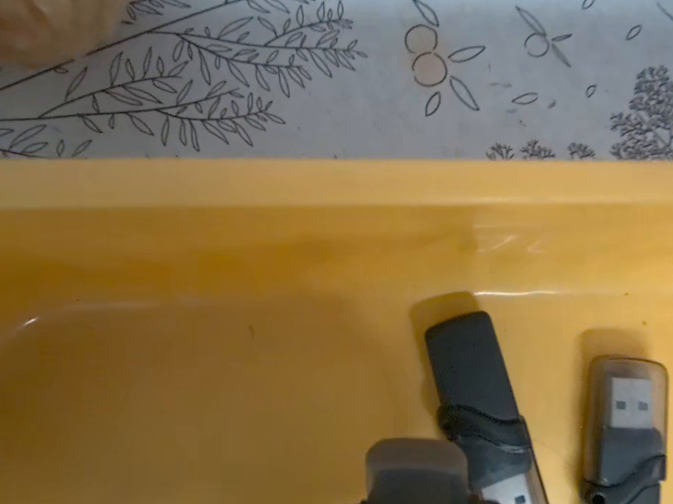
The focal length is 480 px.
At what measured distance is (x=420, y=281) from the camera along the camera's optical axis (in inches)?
4.64

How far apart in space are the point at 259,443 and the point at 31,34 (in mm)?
90

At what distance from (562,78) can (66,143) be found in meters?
0.127

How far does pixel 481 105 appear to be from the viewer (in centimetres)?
12.3

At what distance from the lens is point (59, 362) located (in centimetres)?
12.3

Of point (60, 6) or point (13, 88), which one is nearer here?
point (60, 6)

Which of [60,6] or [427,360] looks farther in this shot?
[427,360]

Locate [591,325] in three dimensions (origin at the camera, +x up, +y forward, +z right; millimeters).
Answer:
(-18, 118, 67)

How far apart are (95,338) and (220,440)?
0.037 metres

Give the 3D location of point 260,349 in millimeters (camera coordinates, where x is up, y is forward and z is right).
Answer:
(-22, 121, -17)

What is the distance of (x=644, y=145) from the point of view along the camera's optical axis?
0.120 m

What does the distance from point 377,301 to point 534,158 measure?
5.5 cm

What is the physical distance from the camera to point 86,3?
0.099 metres

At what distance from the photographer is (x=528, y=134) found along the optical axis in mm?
122

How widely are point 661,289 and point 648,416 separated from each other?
31 mm

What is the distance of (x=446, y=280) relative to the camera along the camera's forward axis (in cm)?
11.7

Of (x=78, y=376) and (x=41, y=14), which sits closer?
(x=41, y=14)

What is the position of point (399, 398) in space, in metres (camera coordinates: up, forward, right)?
(-0.034, 0.118, 0.016)

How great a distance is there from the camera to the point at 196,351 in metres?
0.122

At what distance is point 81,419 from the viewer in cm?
12.2

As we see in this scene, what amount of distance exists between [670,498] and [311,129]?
12.8cm
